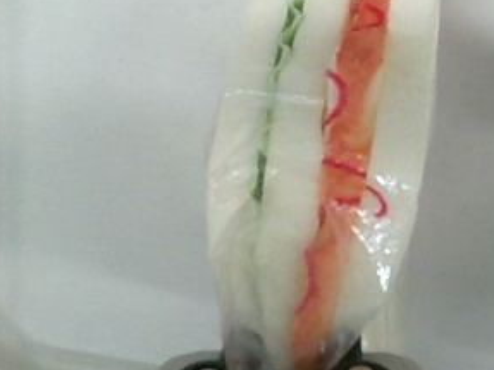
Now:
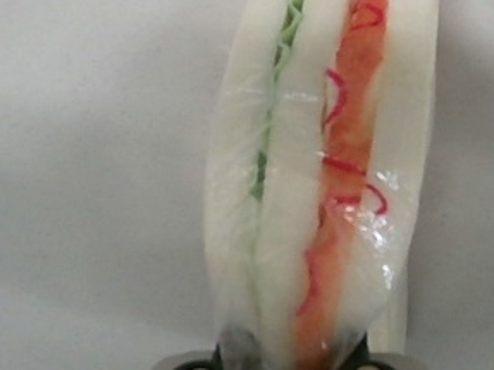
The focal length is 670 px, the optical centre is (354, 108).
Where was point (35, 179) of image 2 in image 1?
[194, 169]
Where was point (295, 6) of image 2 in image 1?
moved
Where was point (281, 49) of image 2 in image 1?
moved
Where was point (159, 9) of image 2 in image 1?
hidden
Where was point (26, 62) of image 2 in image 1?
[189, 71]
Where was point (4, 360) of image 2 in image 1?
[165, 323]
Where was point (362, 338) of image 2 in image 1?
on the gripper
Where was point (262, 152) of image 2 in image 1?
moved
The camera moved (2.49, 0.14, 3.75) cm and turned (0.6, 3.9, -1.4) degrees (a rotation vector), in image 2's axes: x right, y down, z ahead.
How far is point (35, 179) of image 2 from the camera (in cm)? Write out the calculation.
Same point in image 1: (194, 169)
Lens distortion: small
With the camera's turn undone = (194, 169) rotated by (-0.6, -3.9, 1.4) degrees = (143, 173)
Parallax in x = 143 - 35 = 108 px
Pixels from centre = 143 - 354 = -211 px
Depth = (focal length * move right - pixels from centre * move ahead) / parallax = (670 * 2.49 - (-211) * 3.75) / 108 = (1668.3 - (-791.25)) / 108 = 2459.55 / 108 = 22.8 cm
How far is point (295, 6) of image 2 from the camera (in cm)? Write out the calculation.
Same point in image 1: it moved, so can't triangulate
Depth by eye ~ 15.9 cm
